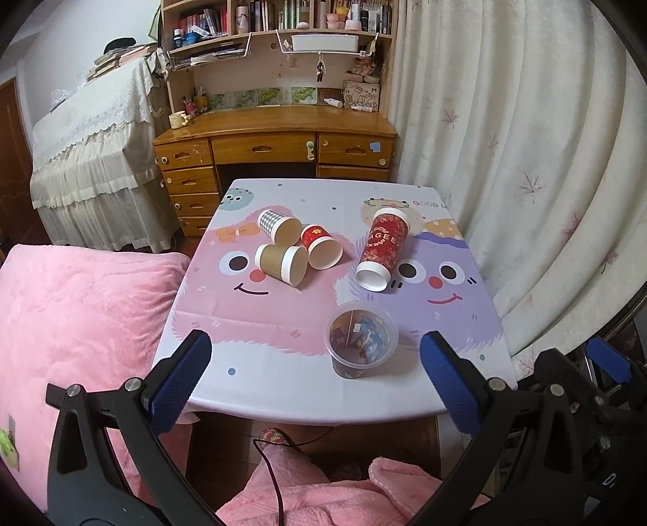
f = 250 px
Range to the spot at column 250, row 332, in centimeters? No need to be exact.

~44 centimeters

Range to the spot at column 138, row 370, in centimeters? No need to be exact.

~49 centimeters

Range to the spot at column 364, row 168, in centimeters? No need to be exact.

~121 centimeters

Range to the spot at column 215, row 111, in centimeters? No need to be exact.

~153 centimeters

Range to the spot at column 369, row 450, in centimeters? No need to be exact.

~78 centimeters

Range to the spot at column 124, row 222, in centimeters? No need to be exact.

~148 centimeters

